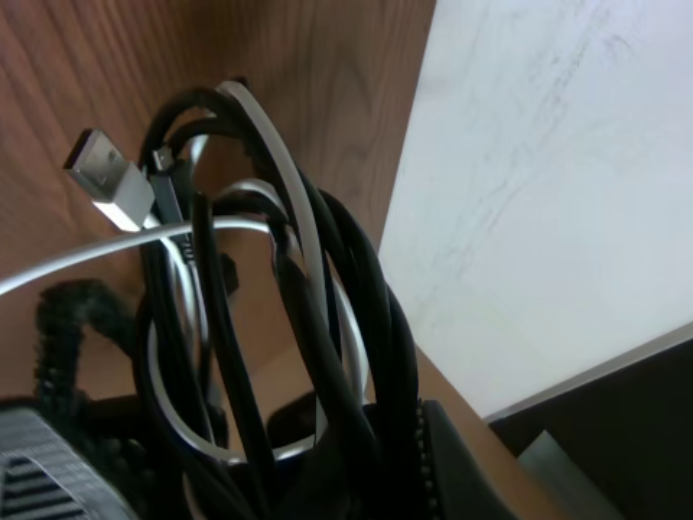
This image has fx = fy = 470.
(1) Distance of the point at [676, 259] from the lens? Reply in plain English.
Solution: Its depth is about 35.2 centimeters.
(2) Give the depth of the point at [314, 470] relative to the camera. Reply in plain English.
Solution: Looks like 6.7 centimeters.
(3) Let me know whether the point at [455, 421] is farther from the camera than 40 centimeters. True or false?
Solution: true
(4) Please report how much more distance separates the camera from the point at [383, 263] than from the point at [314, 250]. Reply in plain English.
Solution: 79.0 centimeters behind.
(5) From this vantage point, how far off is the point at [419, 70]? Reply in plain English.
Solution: I'd say 48.2 centimeters.
